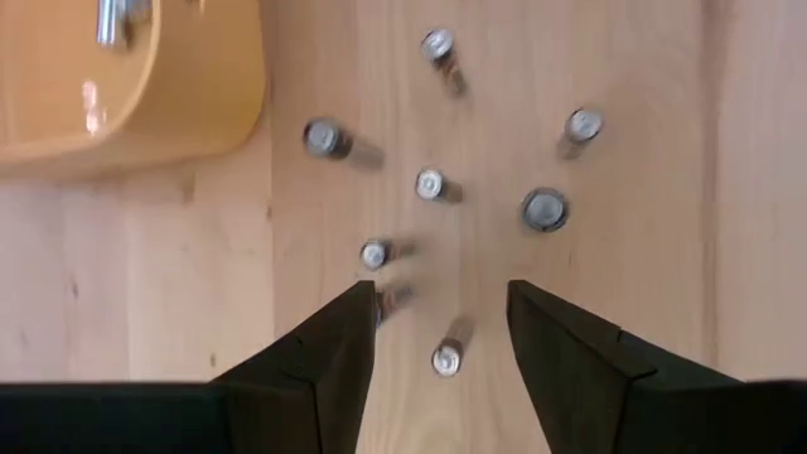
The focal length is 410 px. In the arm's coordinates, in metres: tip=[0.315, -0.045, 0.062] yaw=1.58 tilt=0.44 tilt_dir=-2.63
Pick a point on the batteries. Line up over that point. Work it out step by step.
Batteries: at (431, 184)
Where the gripper would land: (467, 280)
Error right in the picture ~ -0.008 m
Error up in the picture ~ 0.035 m
Picture right, in the arm's axes = (cos(yaw), sin(yaw)) = (cos(1.58), sin(1.58)) = (-0.009, 1.000)
Picture up, in the arm's axes = (-sin(yaw), cos(yaw)) = (-1.000, -0.009)
Move = error right * picture right + error up * picture up = -0.008 * (-0.009, 1.000) + 0.035 * (-1.000, -0.009) = (-0.035, -0.008) m
Target = tip + move = (0.315, -0.045) + (-0.035, -0.008) = (0.280, -0.053) m
Distance to move = sqrt((-0.035)**2 + (-0.008)**2) = 0.036 m
Lined up already (within 0.02 m)? 0.036 >= 0.02, so no
